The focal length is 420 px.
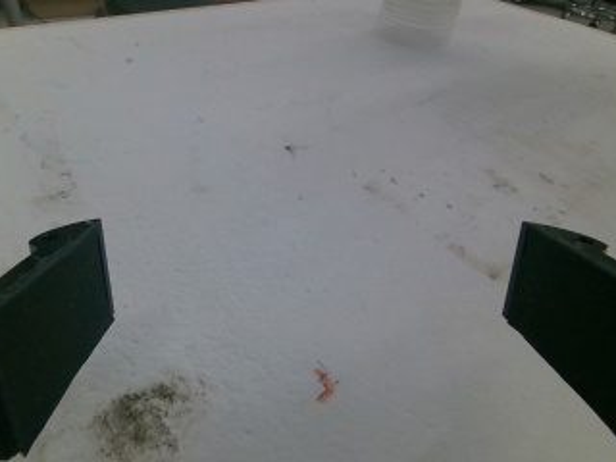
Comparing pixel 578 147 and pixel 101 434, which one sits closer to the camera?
pixel 101 434

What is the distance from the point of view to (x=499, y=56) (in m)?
0.41

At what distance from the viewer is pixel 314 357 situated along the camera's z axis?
0.452ft

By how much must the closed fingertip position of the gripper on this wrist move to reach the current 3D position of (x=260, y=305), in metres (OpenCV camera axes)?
(-0.016, 0.019, 0.036)

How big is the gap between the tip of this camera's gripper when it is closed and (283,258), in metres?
0.06

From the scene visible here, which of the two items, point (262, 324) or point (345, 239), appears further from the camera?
point (345, 239)

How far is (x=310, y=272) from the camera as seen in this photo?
0.544 ft

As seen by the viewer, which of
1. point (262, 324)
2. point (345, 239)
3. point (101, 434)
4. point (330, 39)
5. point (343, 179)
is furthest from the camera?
point (330, 39)

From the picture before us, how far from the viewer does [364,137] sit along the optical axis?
0.833 feet

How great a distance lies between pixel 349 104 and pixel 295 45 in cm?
11.4

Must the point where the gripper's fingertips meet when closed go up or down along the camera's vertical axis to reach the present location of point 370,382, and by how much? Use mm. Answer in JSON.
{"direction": "down", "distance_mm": 41}

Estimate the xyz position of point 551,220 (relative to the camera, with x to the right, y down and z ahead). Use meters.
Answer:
(0.120, -0.005, 0.219)

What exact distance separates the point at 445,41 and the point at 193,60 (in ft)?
0.78

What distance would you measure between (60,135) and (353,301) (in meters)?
0.17

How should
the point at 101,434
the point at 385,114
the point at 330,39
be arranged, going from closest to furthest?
the point at 101,434, the point at 385,114, the point at 330,39

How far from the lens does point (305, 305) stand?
0.503 ft

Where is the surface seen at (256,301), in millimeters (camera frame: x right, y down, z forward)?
(-19, 26, 151)

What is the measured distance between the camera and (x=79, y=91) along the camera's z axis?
0.812 ft

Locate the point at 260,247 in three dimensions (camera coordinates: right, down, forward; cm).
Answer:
(-2.0, 0.7, 17.2)

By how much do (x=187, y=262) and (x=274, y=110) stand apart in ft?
0.46

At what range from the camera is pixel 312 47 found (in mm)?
364

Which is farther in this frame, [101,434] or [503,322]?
[503,322]

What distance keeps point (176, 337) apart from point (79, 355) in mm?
61

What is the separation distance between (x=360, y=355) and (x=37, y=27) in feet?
1.18

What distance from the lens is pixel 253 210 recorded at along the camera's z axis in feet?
0.62

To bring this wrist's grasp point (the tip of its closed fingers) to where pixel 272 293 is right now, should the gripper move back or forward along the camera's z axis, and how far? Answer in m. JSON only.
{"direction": "forward", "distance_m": 0.041}

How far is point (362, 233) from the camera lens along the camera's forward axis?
189 millimetres
